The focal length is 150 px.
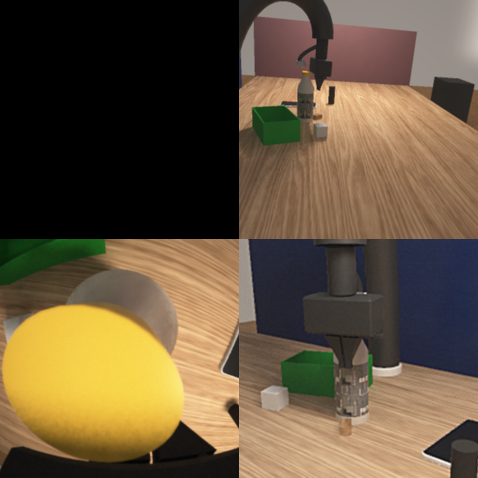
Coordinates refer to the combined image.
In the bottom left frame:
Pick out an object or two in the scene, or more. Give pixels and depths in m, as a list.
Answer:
- bottle (98, 369): 0.017 m

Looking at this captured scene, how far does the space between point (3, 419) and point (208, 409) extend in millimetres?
544

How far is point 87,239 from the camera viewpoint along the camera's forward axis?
113 mm

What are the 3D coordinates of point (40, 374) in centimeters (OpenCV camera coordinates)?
(-1.1, 0.2, 1.9)

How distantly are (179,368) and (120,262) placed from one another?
0.585 ft

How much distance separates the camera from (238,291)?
0.159 m

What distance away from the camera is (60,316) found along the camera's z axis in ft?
0.050

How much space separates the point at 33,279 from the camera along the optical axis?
182 millimetres

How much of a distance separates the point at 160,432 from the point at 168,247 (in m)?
0.216

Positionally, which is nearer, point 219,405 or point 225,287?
point 225,287

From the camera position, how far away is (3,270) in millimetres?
122

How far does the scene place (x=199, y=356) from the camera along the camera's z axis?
20.8 cm

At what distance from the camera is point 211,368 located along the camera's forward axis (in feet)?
0.700

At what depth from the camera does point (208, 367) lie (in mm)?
213

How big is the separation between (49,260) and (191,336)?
8.79 inches

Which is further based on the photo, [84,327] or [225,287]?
[225,287]

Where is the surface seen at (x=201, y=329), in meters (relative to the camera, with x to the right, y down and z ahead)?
(0.120, -0.043, 0.191)
